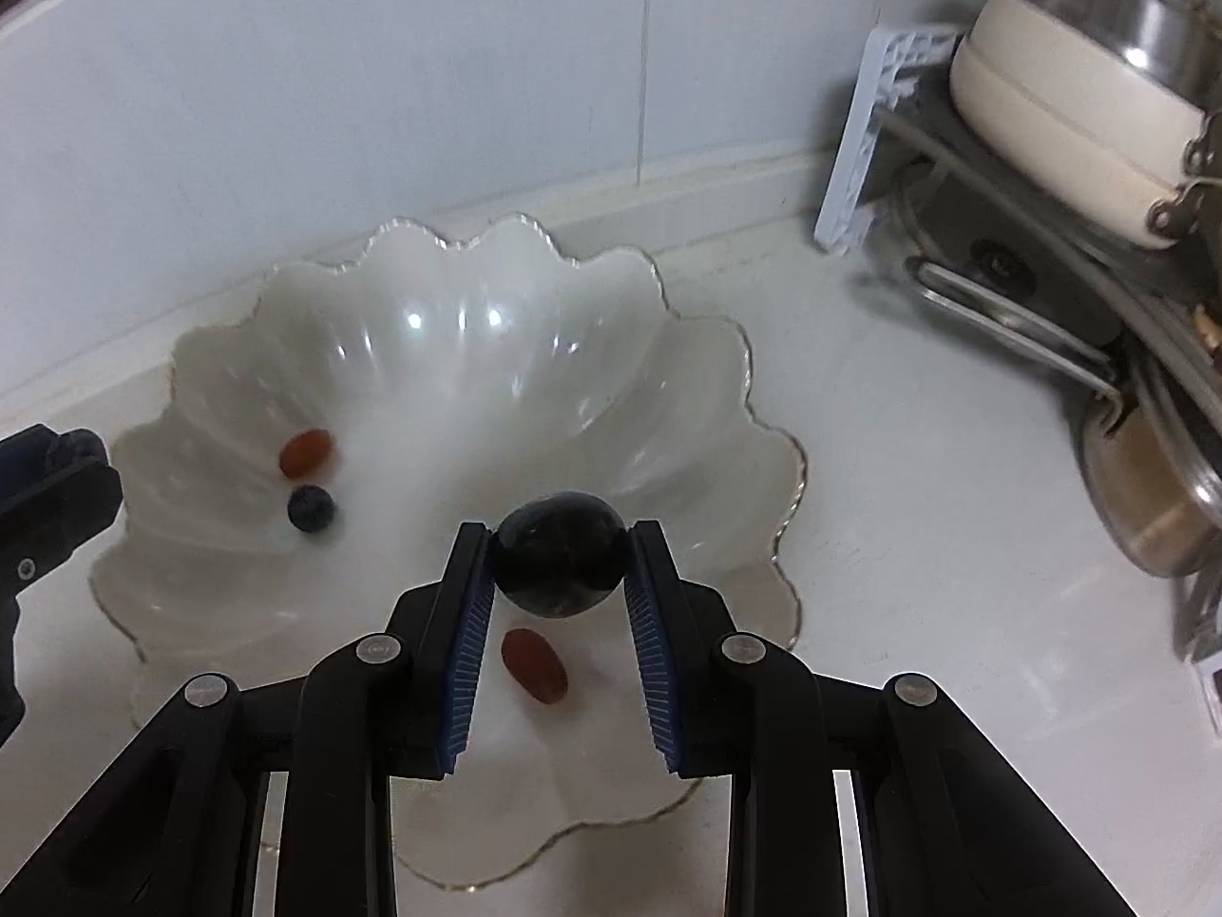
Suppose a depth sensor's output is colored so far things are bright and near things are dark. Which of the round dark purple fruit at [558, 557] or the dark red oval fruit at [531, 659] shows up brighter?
the dark red oval fruit

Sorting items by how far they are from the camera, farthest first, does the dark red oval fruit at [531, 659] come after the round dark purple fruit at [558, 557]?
no

